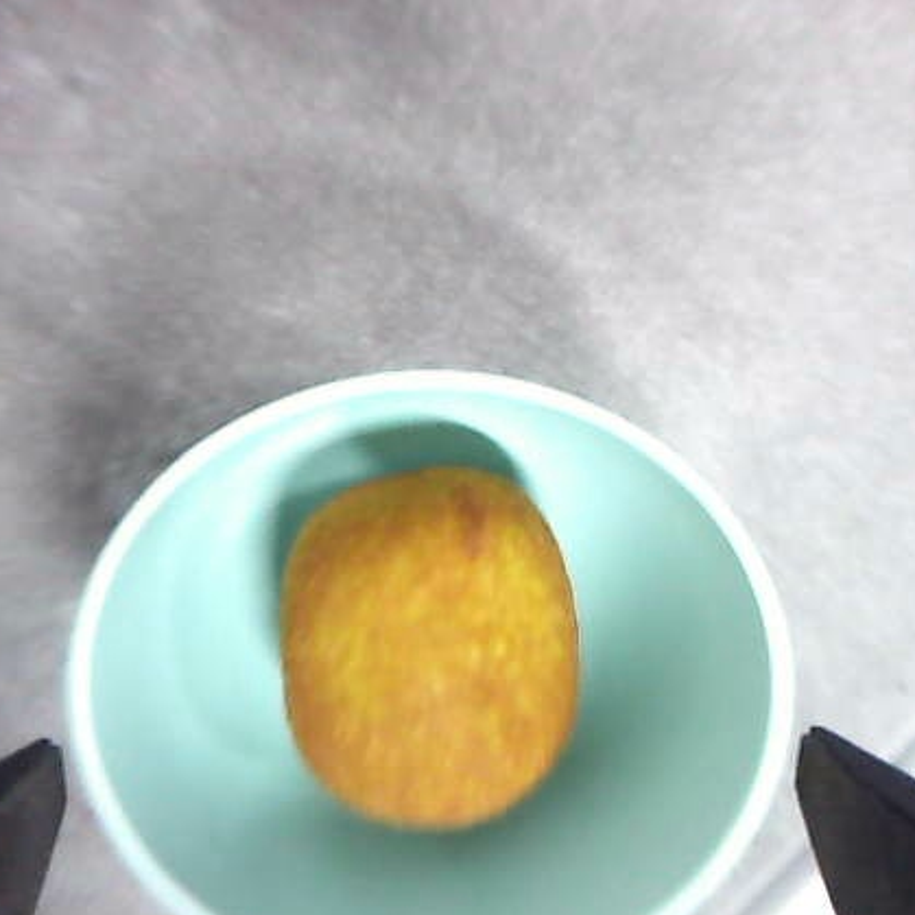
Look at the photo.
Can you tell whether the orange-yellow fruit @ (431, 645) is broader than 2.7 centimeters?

yes

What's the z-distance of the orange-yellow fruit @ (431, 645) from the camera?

18 centimeters

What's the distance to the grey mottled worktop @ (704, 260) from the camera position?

20 centimeters

